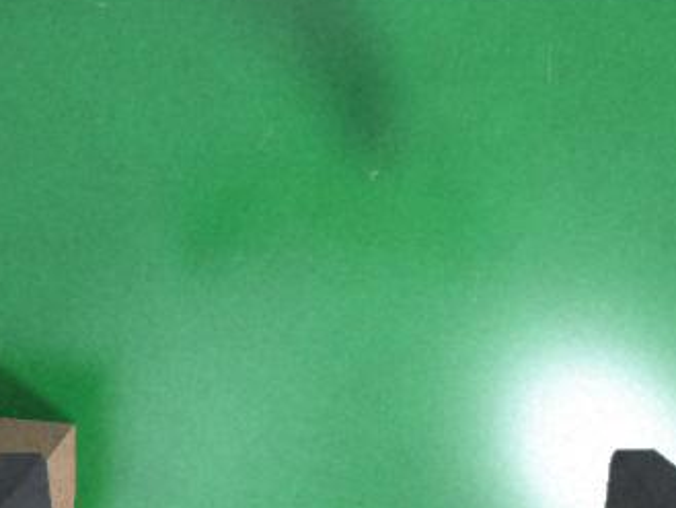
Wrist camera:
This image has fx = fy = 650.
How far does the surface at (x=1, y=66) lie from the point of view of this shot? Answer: About 14.1 cm
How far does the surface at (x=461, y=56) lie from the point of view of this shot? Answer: About 14.0 cm
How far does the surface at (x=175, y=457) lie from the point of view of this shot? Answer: About 16.7 cm
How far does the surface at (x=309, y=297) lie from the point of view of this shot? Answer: About 15.5 cm
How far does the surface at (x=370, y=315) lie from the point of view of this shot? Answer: About 15.6 cm
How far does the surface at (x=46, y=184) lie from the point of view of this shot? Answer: About 14.8 cm
